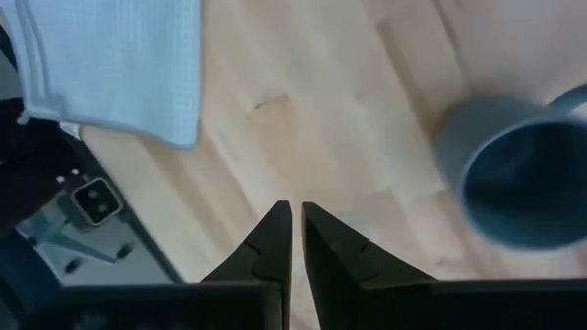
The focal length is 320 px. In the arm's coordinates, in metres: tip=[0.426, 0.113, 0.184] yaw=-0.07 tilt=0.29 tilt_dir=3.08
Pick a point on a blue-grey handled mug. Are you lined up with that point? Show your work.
Blue-grey handled mug: at (512, 141)
Going straight down, the gripper lands at: (347, 108)
Gap right in the image ≈ 0.131 m
Gap up in the image ≈ -0.018 m
Image right, in the arm's axes = (cos(yaw), sin(yaw)) = (cos(-0.07), sin(-0.07)) = (0.998, -0.070)
Image up, in the arm's axes = (-sin(yaw), cos(yaw)) = (0.070, 0.998)
Move = gap right × image right + gap up × image up = 0.131 × (0.998, -0.070) + (-0.018) × (0.070, 0.998) = (0.129, -0.027) m
Target = tip + move = (0.426, 0.113) + (0.129, -0.027) = (0.555, 0.086) m
Distance to move = √(0.129² + (-0.027)²) = 0.132 m
Lined up (within 0.02 m)? 0.132 ≥ 0.02, so no
